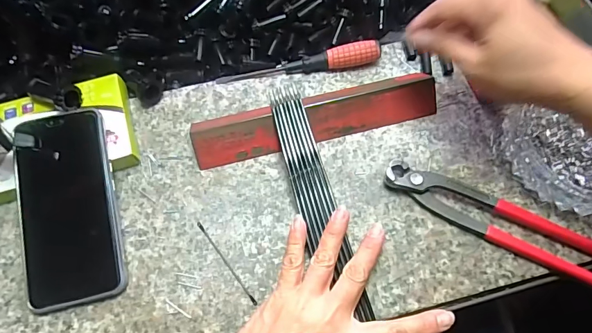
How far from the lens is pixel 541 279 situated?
13.00 inches

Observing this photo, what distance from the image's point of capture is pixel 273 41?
420 mm

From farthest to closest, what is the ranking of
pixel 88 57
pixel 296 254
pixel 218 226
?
pixel 88 57 > pixel 218 226 > pixel 296 254

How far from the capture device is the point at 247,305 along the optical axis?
31.6 cm

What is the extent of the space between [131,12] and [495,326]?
51.6 centimetres

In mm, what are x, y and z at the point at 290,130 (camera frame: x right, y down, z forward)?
(-5, -31, 351)

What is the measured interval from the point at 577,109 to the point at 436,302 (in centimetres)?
17.0

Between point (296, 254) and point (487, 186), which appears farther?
point (487, 186)

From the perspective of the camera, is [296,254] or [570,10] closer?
[296,254]

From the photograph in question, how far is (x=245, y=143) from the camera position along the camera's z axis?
0.364 metres

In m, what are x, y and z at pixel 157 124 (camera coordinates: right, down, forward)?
(-0.133, -0.040, 0.387)

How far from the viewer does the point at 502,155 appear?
0.370 meters

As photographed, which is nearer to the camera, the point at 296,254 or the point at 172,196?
the point at 296,254

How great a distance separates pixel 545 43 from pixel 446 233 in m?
0.163

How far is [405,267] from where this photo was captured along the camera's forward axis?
0.328 m

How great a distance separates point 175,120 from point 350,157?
0.172 m

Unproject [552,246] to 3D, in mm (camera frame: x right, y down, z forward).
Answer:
(216, 67, 337)

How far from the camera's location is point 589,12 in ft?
1.247

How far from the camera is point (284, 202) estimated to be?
13.87 inches

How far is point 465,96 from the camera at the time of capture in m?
0.397

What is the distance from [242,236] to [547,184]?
25.8 cm

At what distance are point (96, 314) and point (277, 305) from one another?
0.145 m

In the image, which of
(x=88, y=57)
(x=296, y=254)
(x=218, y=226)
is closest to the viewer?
(x=296, y=254)
